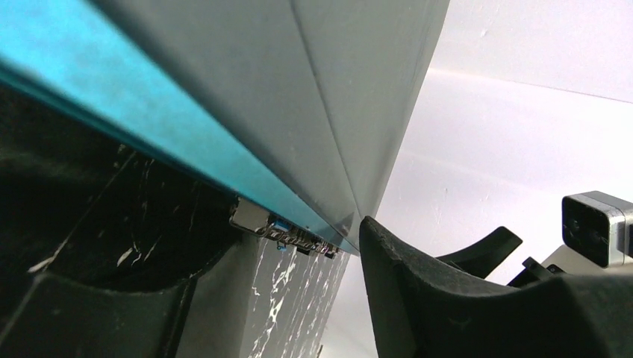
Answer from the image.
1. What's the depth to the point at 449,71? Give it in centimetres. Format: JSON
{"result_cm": 74.3}
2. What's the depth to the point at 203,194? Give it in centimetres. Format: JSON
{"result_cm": 10.9}
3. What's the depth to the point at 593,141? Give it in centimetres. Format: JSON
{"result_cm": 65.4}
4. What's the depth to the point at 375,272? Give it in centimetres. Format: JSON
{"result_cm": 11.0}
